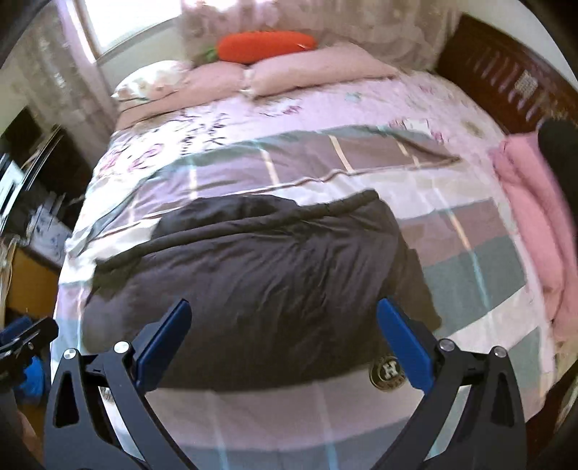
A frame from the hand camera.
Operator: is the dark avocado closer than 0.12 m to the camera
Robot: not in the image
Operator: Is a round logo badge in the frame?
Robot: yes
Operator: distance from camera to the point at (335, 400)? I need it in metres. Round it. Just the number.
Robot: 0.29
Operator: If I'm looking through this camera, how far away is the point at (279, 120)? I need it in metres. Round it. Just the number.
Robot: 0.65
